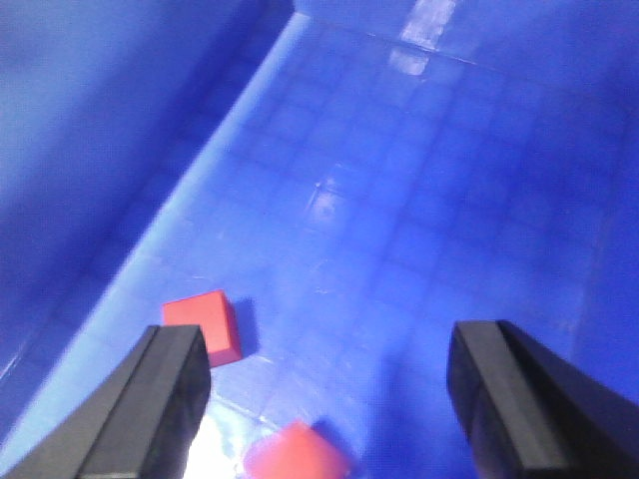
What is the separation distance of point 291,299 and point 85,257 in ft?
0.460

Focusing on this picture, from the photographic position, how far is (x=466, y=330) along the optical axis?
0.355 ft

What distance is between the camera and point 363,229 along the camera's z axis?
35.2cm

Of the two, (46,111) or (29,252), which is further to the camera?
(29,252)

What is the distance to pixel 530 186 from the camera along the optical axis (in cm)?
36.3

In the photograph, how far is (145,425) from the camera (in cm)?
8.3

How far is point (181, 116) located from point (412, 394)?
251 mm

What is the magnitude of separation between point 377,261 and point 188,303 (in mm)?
128

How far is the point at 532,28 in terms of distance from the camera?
0.357m

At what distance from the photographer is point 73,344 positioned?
1.045 feet

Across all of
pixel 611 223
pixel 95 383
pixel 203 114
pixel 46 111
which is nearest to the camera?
pixel 46 111

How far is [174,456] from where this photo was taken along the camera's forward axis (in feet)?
0.302

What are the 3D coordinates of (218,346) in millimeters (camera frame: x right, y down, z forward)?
(-58, 70, 282)

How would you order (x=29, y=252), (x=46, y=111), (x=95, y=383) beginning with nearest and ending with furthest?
(x=46, y=111)
(x=29, y=252)
(x=95, y=383)

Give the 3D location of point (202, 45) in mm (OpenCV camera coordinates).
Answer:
(-84, -128, 358)

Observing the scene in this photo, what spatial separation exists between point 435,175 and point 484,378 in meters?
0.289

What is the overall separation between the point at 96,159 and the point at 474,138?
269mm

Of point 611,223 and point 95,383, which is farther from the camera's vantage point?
point 611,223

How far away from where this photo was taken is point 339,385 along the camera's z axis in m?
0.302

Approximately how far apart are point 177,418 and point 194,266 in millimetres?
253

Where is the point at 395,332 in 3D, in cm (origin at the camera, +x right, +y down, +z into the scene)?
(4.8, 7.0, 31.6)

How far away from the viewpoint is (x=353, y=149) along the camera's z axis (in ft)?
1.261

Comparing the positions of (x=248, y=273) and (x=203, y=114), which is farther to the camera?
(x=203, y=114)
